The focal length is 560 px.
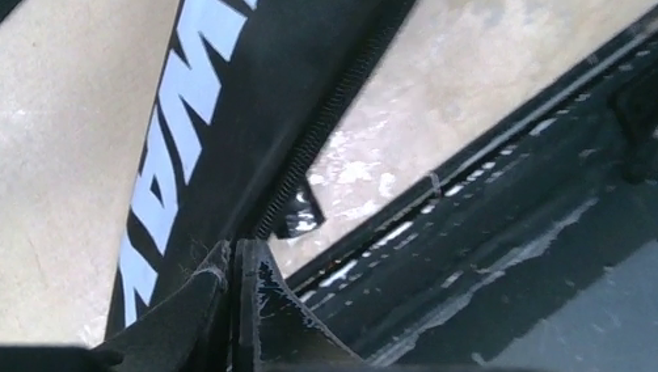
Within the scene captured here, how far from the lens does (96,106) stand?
28.3 cm

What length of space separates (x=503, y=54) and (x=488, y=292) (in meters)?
0.148

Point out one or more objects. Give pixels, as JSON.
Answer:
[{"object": "black CROSSWAY cover", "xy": [236, 34]}]

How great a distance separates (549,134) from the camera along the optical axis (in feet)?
1.193

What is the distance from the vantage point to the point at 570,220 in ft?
1.231

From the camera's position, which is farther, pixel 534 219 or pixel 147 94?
pixel 534 219

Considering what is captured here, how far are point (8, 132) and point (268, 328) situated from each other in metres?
0.246

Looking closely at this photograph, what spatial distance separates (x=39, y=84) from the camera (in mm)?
273

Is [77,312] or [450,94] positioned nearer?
[77,312]

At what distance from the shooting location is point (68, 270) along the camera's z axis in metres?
0.297

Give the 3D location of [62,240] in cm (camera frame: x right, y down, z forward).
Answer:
(-14.4, 2.9, 29.3)

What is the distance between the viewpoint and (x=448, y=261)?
361mm

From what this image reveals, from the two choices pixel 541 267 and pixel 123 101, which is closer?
pixel 123 101

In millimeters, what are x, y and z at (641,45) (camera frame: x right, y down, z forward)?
(198, -90, 373)

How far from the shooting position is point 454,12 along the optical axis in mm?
332

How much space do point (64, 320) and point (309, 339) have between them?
0.265 metres

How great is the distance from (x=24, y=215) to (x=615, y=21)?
369 millimetres

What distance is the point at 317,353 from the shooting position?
8.1cm
